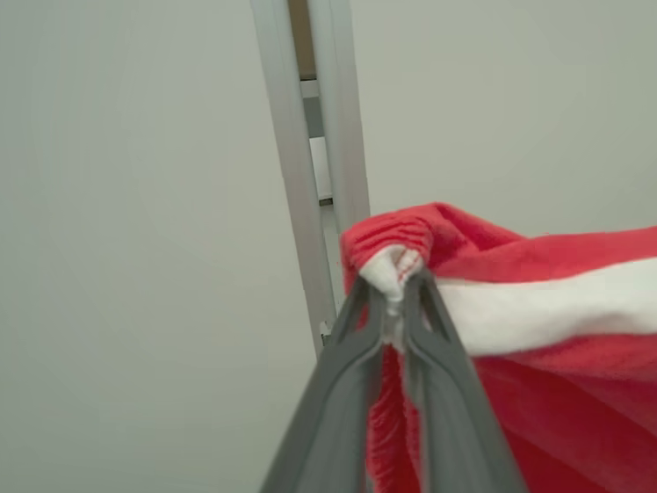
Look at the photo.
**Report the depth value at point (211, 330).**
Around 18.4 inches

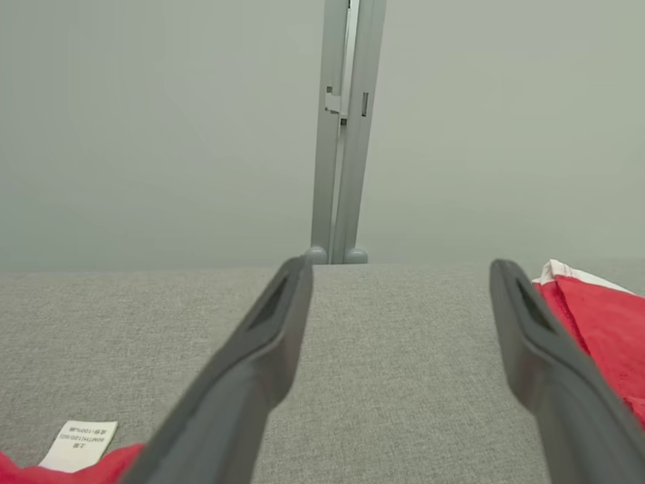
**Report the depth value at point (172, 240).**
Around 28.6 inches

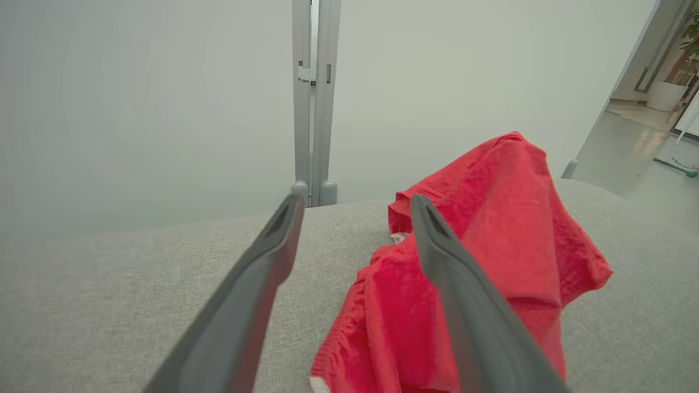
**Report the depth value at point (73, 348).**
Around 6.6 inches

